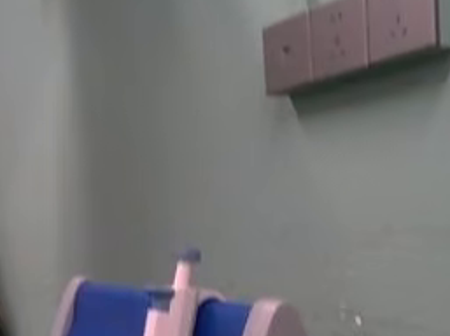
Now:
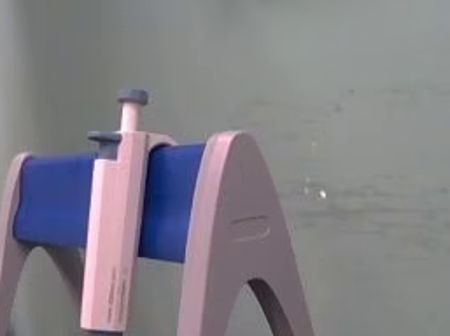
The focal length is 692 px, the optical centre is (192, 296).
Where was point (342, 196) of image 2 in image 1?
[376, 325]
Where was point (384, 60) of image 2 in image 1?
[421, 203]
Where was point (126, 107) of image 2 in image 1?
[181, 264]
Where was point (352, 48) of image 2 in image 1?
[392, 189]
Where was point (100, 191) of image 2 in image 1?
out of view
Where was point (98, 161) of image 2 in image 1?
[152, 312]
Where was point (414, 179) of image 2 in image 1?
[446, 317]
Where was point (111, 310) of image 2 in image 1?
out of view
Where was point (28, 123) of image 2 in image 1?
[80, 219]
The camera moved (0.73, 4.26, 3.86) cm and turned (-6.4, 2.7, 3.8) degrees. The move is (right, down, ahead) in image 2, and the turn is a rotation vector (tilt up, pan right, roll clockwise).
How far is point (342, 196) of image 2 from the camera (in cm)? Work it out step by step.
Same point in image 1: (376, 325)
Lens distortion: small
Without the rotation = (376, 325) rotated by (6.4, -2.7, -3.8) degrees = (341, 237)
Shift in y = 237 - 196 = 41 px
Pixels from centre = 237 - 296 = -59 px
Depth = (focal length * move down - pixels from centre * move ahead) / shift = (692 * 4.26 - (-59) * 3.86) / 41 = (2947.92 - (-227.74)) / 41 = 3175.66 / 41 = 77.5 cm
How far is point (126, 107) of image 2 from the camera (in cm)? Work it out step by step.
Same point in image 1: (181, 264)
Lens distortion: small
Without the rotation = (181, 264) rotated by (6.4, -2.7, -3.8) degrees = (143, 188)
Shift in y = 188 - 107 = 81 px
Pixels from centre = 188 - 296 = -108 px
Depth = (focal length * move down - pixels from centre * move ahead) / shift = (692 * 4.26 - (-108) * 3.86) / 81 = (2947.92 - (-416.88)) / 81 = 3364.8 / 81 = 41.5 cm
